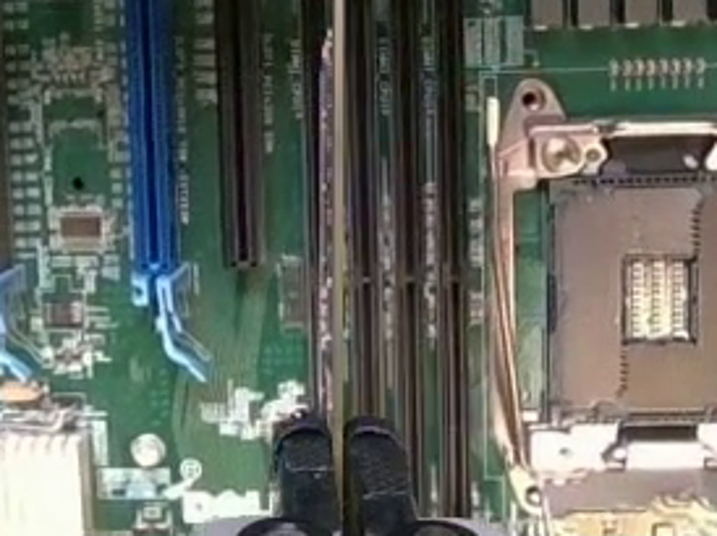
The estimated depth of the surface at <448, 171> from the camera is 24.1 centimetres.
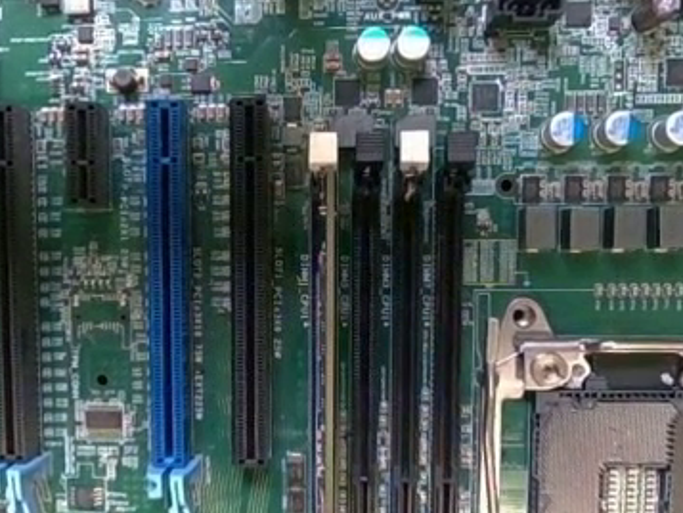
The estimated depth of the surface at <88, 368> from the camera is 19.0 centimetres.
